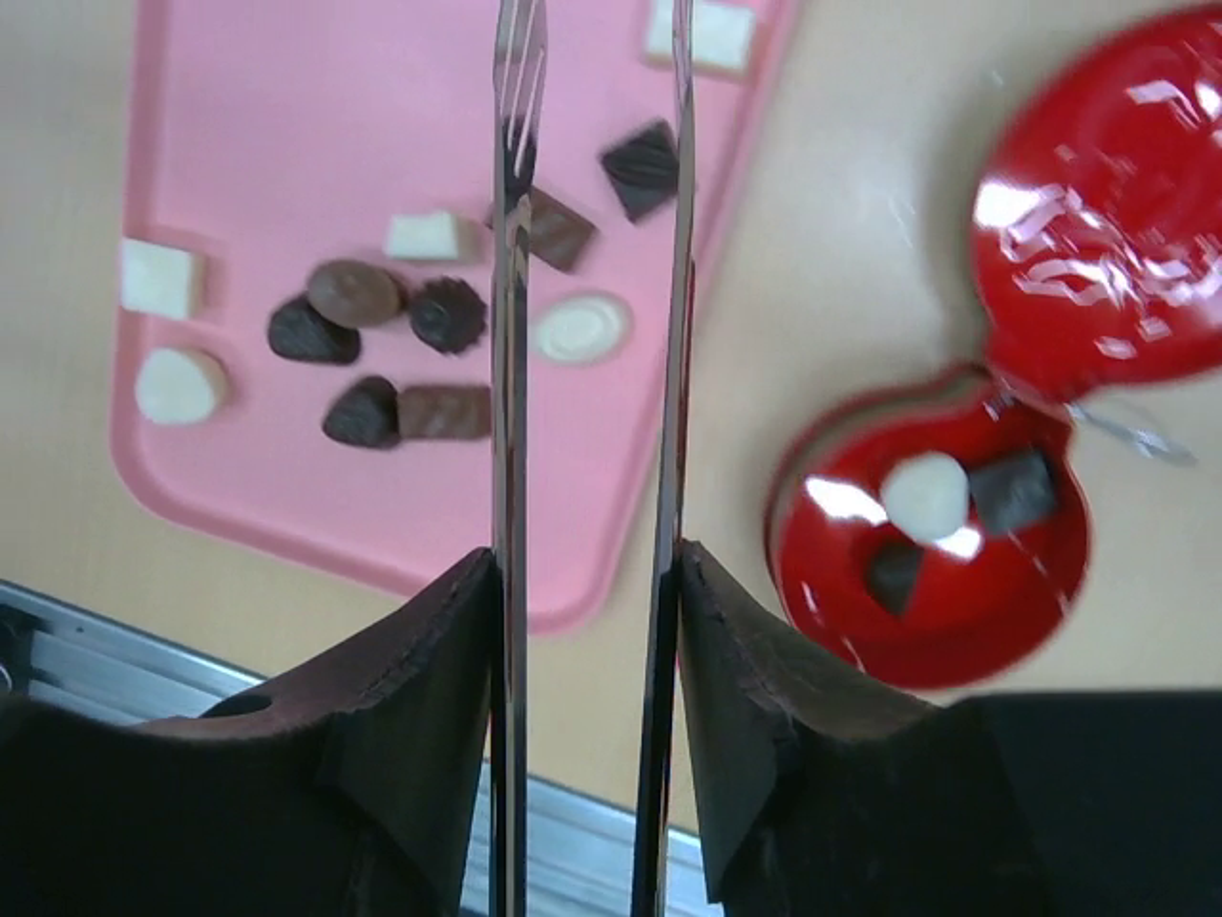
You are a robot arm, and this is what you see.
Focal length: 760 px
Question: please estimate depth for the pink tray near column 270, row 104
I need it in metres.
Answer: 0.270 metres

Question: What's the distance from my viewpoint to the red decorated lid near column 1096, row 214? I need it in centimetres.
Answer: 23.7 centimetres

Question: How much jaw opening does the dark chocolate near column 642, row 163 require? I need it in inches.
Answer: 0.9 inches

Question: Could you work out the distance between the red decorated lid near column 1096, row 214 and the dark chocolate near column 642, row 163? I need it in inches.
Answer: 5.8 inches

